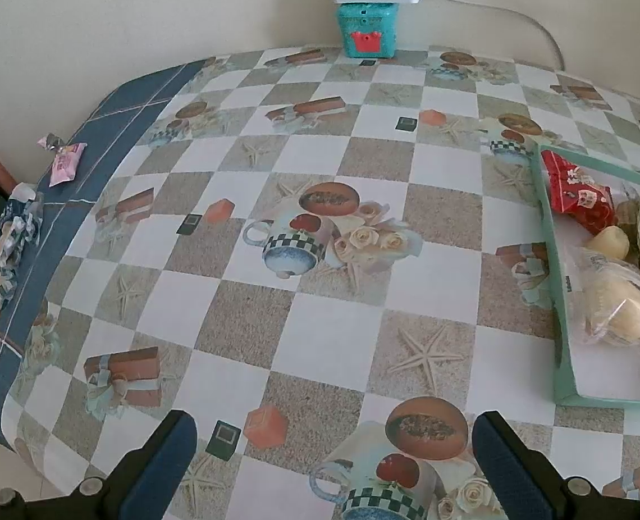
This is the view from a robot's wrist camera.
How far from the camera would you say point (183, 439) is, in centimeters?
I'd estimate 8.9 centimeters.
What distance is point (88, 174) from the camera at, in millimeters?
It's roughly 430 millimeters from the lens.
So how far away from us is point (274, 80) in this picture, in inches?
17.7 inches, roughly.
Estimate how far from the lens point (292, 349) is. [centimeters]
It's about 23.1 centimeters away.
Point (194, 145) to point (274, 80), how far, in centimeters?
About 15.6 centimeters.
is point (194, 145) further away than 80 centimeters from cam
no
